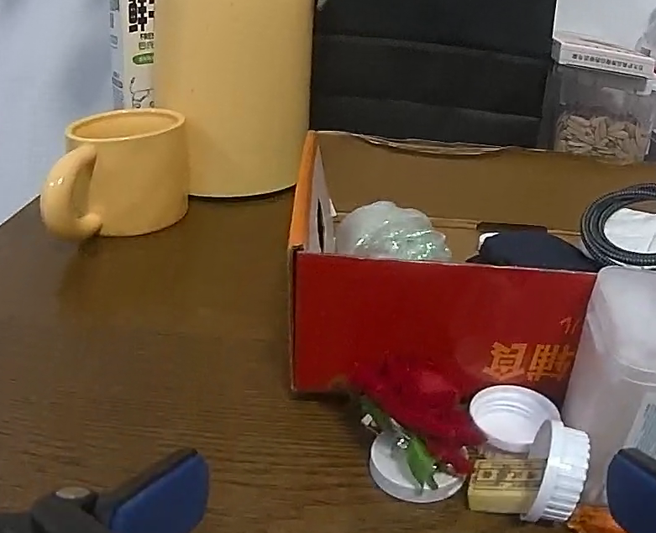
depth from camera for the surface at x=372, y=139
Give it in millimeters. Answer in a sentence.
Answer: Along the camera's viewing axis, the surface at x=372, y=139 is 460 millimeters out.
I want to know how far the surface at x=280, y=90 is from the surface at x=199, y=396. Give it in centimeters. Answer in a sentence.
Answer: Measured point to point, the surface at x=280, y=90 and the surface at x=199, y=396 are 30.0 centimeters apart.
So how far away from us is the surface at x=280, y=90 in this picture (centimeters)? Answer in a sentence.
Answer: Relative to the camera, the surface at x=280, y=90 sits at a depth of 51.1 centimeters.
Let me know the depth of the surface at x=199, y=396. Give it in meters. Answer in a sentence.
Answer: From the viewpoint of this photo, the surface at x=199, y=396 is 0.297 meters away.
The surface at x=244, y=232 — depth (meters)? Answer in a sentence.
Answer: The camera sees the surface at x=244, y=232 at a depth of 0.472 meters.
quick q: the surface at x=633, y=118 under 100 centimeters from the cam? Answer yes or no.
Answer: Yes
